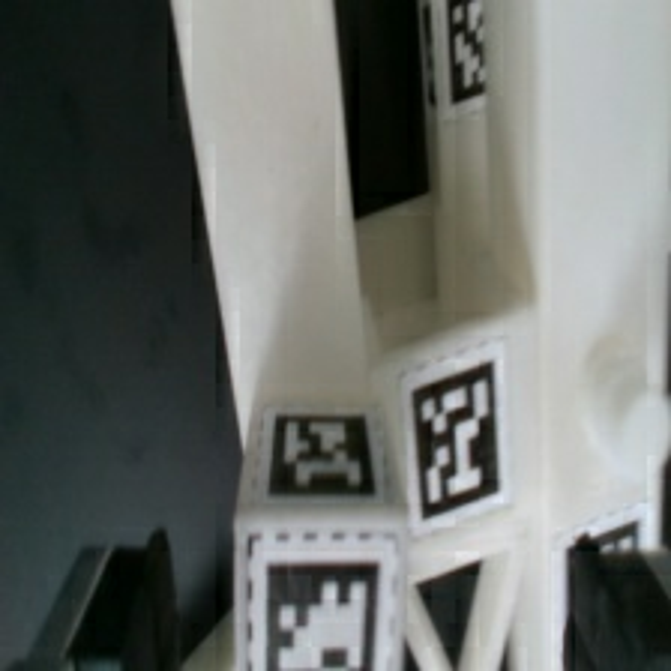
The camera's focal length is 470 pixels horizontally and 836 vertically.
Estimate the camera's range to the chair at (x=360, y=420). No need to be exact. 0.10 m
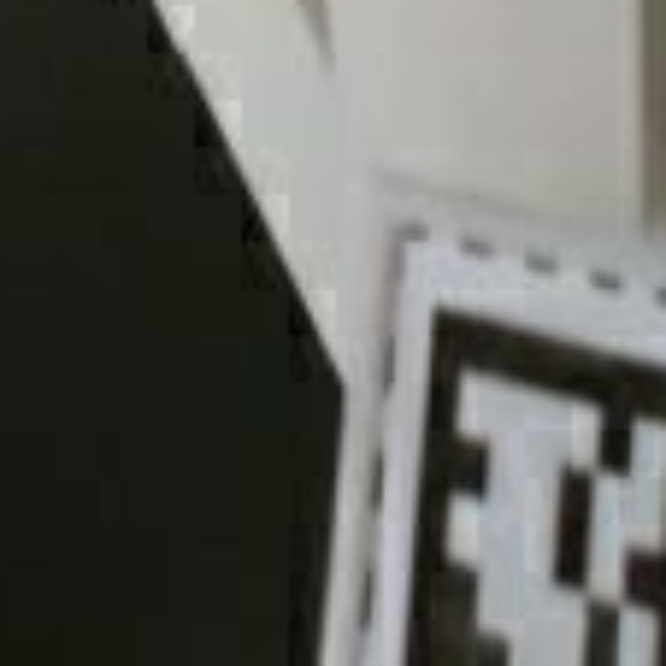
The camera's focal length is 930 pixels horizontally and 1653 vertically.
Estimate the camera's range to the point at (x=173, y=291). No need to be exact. 0.22 m
